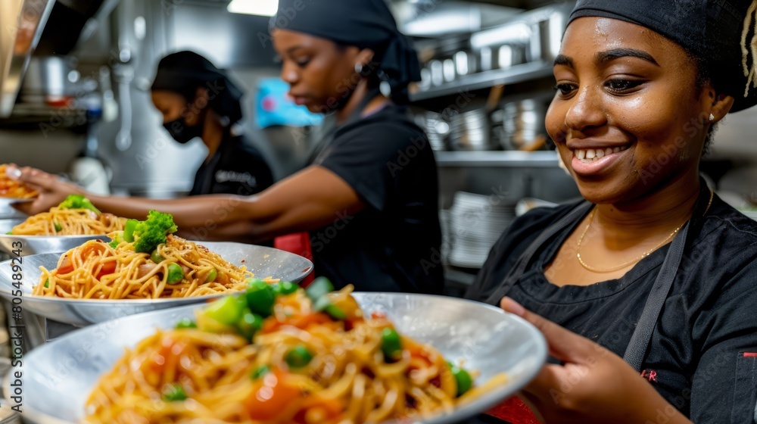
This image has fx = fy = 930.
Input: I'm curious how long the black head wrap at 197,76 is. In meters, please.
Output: About 0.28 meters
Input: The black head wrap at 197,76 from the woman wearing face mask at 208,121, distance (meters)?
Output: About 0.14 meters
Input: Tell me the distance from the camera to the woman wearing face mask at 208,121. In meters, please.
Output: About 2.86 meters
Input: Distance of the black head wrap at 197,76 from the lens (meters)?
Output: About 2.82 meters
